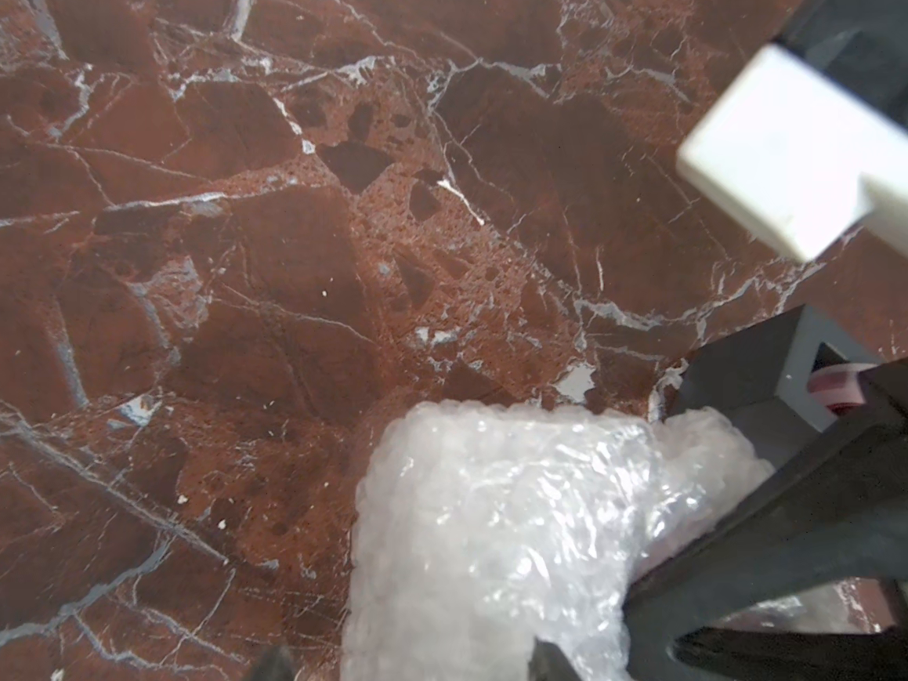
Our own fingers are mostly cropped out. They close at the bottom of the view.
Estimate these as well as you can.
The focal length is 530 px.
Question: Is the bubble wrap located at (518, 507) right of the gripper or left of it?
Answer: right

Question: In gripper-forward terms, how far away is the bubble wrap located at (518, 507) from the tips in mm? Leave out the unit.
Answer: 25

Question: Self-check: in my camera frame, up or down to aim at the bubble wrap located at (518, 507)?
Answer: up

